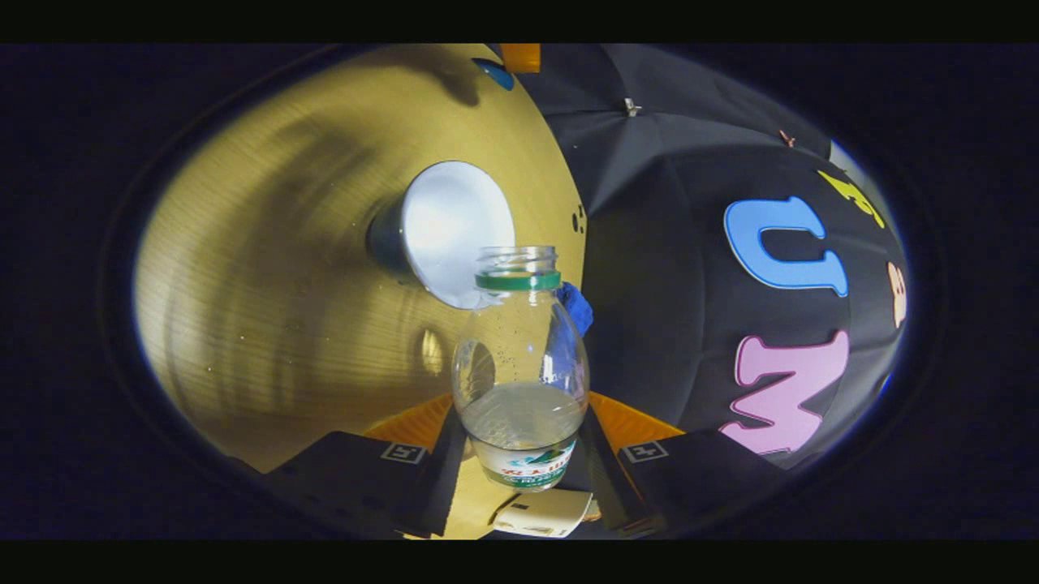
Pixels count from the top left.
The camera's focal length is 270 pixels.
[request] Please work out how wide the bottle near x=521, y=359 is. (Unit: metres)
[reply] 0.058 m
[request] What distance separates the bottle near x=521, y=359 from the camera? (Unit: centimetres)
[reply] 9.9 cm
